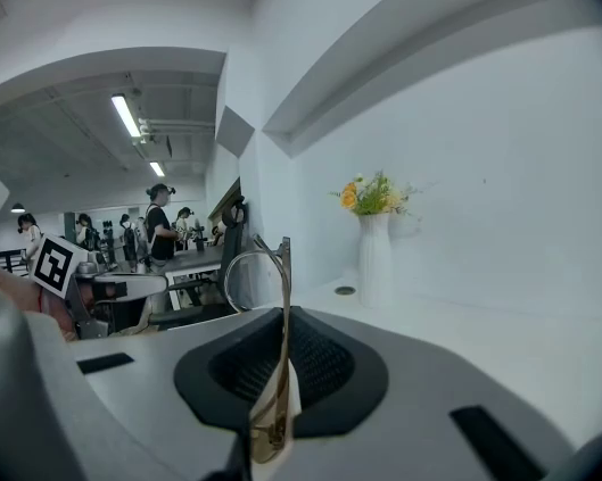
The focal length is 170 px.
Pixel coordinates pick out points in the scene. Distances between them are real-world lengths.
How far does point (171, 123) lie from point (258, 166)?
109.55 inches

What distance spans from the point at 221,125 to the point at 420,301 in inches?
48.37

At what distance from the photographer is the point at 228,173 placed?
5.636 feet

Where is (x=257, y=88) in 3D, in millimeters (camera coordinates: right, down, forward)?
(-231, -842, 715)

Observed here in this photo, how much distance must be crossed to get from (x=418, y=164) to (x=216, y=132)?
3.690 feet

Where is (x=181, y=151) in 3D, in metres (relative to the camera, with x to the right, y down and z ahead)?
(-2.794, -2.033, 3.134)

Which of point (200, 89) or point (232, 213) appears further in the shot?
point (200, 89)

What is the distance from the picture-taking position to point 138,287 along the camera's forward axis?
173 mm

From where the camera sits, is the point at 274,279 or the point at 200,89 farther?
the point at 200,89

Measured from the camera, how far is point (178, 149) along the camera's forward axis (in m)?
3.012

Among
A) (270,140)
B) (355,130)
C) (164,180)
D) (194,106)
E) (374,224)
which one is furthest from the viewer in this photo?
(164,180)

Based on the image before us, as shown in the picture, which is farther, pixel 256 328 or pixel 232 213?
pixel 232 213

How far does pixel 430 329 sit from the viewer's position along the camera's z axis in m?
0.300

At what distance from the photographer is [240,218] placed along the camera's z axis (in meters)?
0.899

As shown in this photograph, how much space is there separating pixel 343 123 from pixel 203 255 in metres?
1.630

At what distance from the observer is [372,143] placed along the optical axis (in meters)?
0.465

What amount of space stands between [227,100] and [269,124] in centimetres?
26.6

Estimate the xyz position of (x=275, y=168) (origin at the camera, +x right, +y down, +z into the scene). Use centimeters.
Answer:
(-12.6, -36.5, 81.6)

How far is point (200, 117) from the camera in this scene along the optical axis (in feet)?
7.684

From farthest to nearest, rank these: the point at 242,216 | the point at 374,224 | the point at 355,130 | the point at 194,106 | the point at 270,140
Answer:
the point at 194,106, the point at 242,216, the point at 270,140, the point at 355,130, the point at 374,224

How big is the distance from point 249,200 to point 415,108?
865 mm

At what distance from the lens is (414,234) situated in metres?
0.420

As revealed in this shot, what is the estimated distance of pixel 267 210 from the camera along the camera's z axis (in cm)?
80.9
